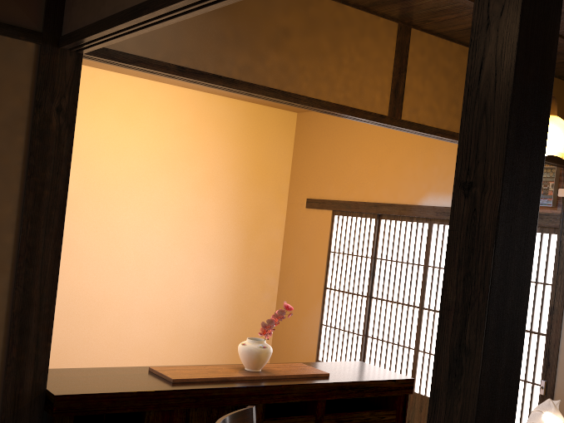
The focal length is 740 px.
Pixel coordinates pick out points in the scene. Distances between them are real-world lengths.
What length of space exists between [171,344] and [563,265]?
394 cm

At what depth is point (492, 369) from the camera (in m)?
1.24

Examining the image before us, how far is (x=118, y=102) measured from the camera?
7.06 meters

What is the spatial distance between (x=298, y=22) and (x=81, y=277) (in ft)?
13.0

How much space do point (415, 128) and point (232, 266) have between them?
12.8ft

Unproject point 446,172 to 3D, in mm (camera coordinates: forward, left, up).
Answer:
(6455, -1432, 340)

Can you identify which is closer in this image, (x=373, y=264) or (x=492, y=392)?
(x=492, y=392)

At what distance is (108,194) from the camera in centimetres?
705

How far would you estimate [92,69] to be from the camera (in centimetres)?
690

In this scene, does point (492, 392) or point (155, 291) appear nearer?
point (492, 392)

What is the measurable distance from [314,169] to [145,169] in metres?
1.83

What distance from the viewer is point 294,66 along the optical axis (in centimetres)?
388

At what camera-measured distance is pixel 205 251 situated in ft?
25.3

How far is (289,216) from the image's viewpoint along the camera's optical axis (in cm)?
823

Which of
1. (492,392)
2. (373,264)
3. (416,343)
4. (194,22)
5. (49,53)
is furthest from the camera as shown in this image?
(373,264)

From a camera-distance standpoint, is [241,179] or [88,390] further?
[241,179]

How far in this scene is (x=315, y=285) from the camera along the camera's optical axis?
25.4 feet

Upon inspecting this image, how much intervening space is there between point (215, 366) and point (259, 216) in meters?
4.20

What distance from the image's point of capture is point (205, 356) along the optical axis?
25.5 feet

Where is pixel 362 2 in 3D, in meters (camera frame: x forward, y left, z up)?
(4.03, -0.43, 1.14)

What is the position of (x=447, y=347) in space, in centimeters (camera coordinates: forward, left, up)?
(129, -29, -24)

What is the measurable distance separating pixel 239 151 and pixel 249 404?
4512 mm

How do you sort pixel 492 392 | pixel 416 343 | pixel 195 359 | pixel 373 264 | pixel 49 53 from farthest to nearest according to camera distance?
pixel 195 359, pixel 373 264, pixel 416 343, pixel 49 53, pixel 492 392
